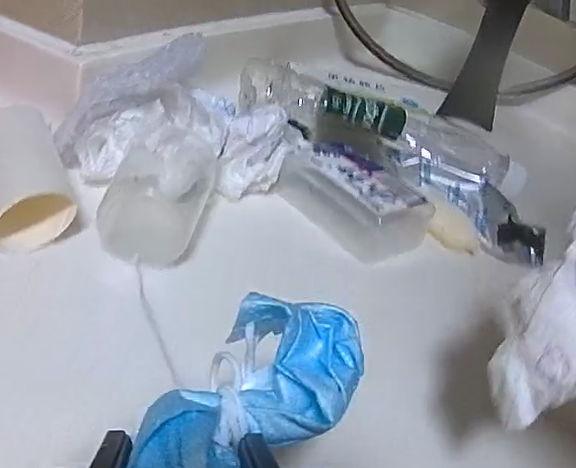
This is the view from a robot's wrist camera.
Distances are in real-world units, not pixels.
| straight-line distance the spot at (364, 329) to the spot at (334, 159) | 11.6 centimetres. |
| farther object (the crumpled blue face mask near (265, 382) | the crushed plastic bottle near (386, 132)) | The crushed plastic bottle. |
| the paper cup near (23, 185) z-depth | 29.7 centimetres. |
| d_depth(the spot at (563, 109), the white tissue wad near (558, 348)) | 47.7 centimetres. |
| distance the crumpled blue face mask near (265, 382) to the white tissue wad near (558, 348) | 9.8 centimetres. |
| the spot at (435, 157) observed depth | 43.5 centimetres. |
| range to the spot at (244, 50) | 52.3 centimetres. |
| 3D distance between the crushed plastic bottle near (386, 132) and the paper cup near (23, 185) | 23.6 centimetres. |
